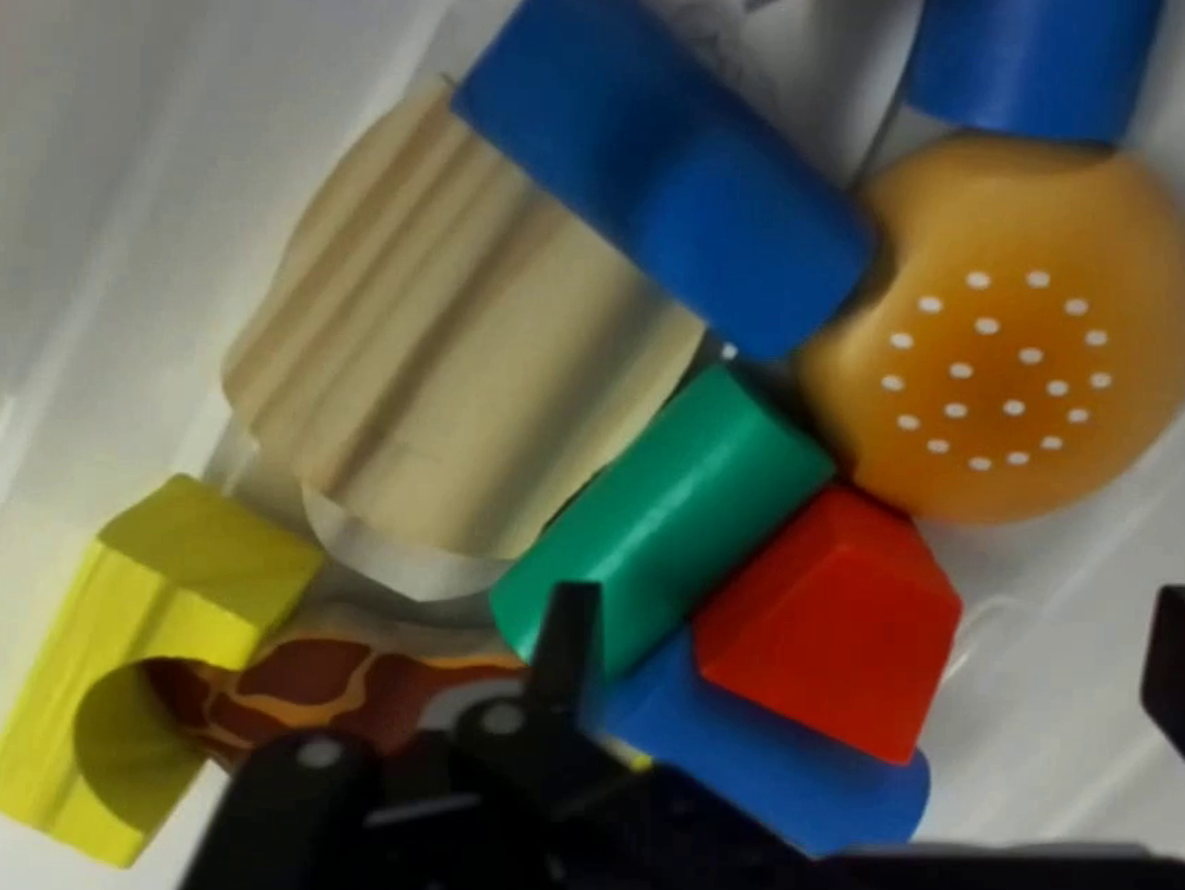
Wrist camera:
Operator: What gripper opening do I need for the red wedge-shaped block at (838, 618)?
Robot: Best guess: 3.7 centimeters.
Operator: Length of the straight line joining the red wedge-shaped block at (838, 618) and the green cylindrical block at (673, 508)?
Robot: Around 3.2 centimeters.
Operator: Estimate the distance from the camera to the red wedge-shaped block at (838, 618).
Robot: It's 16.4 centimeters away.
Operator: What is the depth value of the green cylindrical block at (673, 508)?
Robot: Close to 16.7 centimeters.
